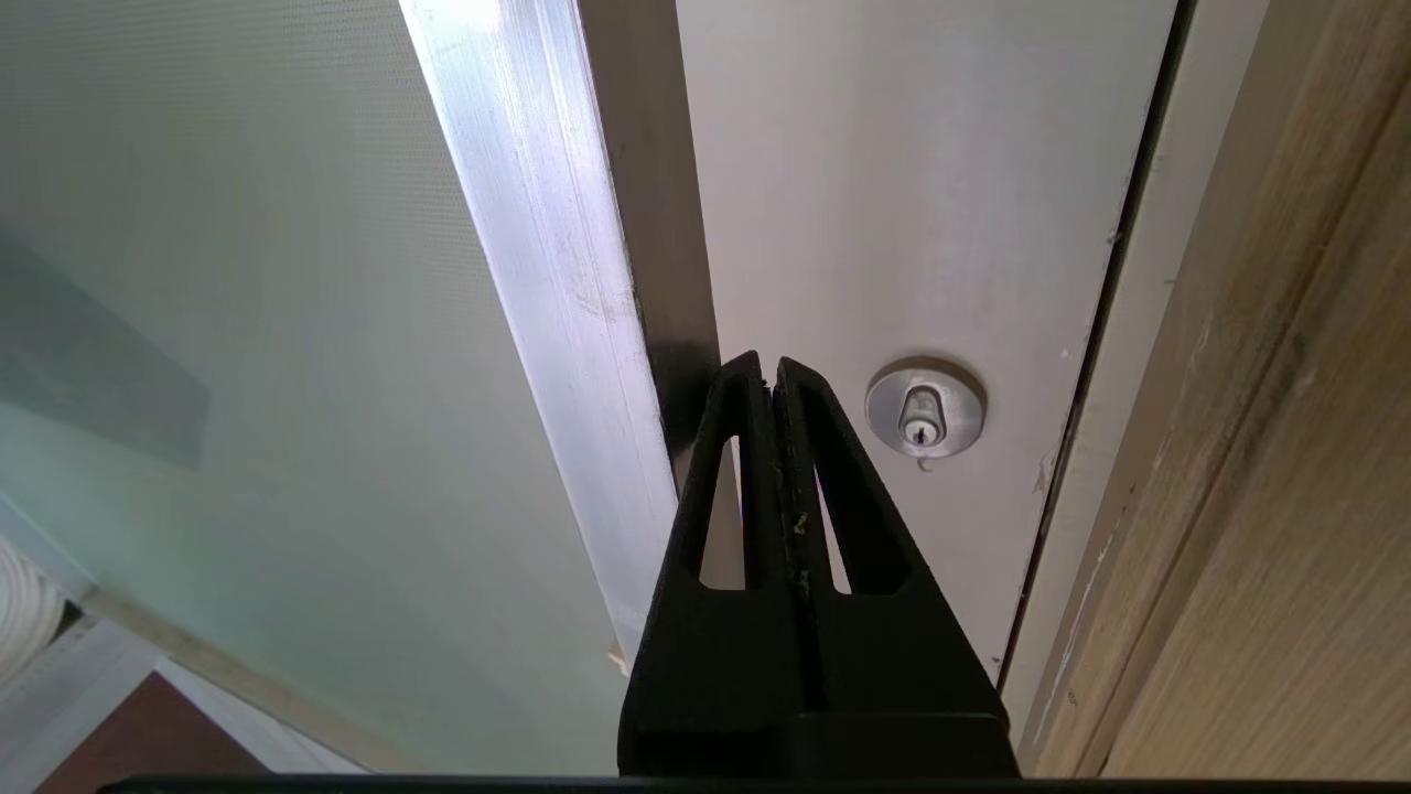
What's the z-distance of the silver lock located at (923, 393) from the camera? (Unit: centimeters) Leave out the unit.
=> 29.0
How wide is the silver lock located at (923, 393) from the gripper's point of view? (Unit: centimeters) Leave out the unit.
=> 4.7
